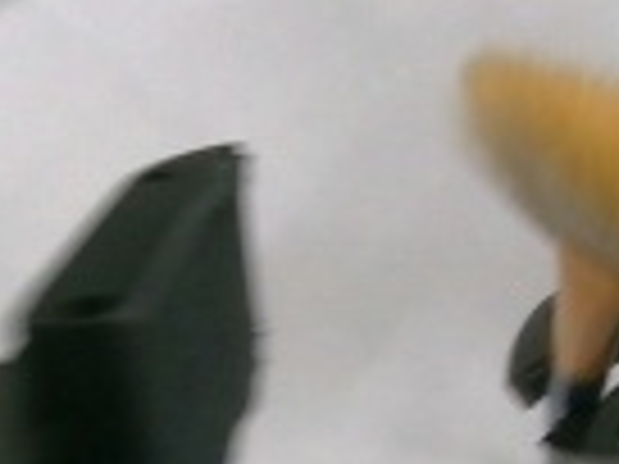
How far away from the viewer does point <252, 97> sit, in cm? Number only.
28.2
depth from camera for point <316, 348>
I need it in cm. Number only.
23.6
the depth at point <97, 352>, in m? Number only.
0.084
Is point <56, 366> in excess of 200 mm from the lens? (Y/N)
N
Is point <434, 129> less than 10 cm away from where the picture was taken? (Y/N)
N
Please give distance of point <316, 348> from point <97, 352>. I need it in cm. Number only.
15.5
